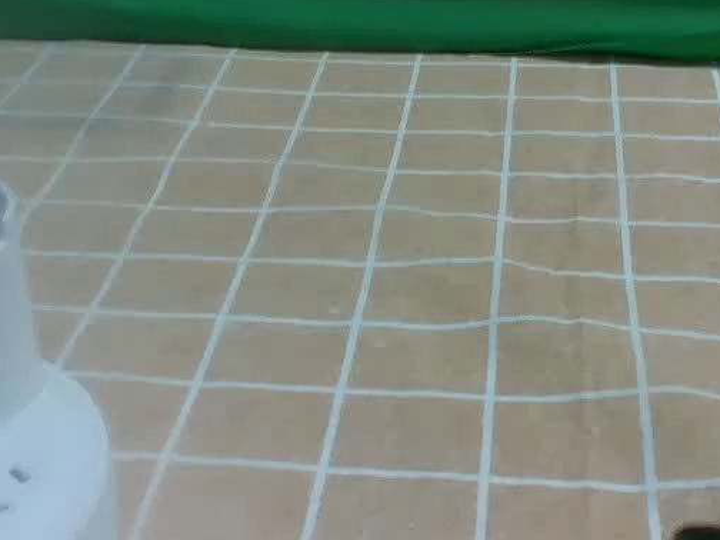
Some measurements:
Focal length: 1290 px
1. Less than 300mm from the camera: is that where pixel (339, 165) is? (yes/no)
No.
2. Which has more distance from the camera: pixel (653, 259) or pixel (487, 43)? Answer in a sentence.
Given pixel (487, 43) and pixel (653, 259), the farther one from the lens is pixel (487, 43).
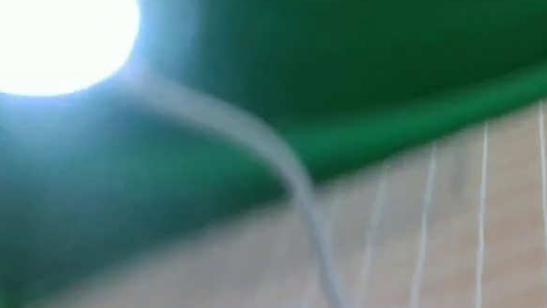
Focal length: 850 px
3. Less than 990mm from the camera: is that where pixel (380, 307) is? (yes/no)
Yes.
